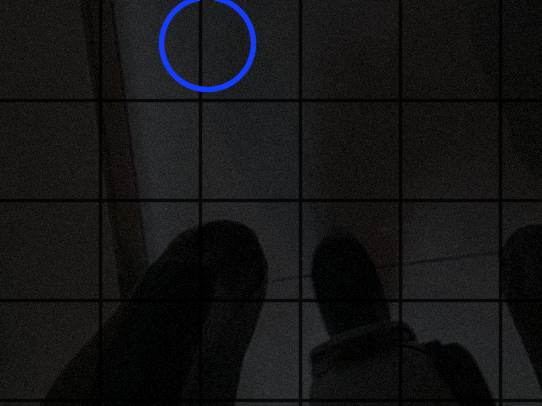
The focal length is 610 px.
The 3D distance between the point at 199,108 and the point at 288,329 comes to 25 cm.
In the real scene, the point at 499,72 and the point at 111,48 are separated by 39 cm, point to point.
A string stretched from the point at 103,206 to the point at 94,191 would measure 2 cm.
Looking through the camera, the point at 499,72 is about 58 cm away.
